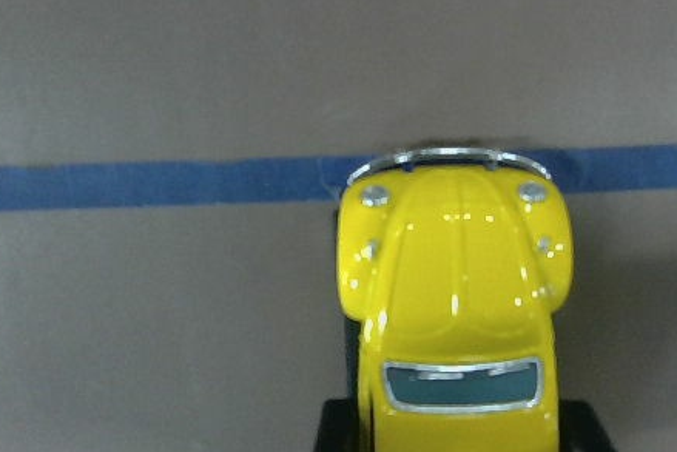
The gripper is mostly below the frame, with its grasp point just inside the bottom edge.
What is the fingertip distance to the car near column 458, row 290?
~42 millimeters
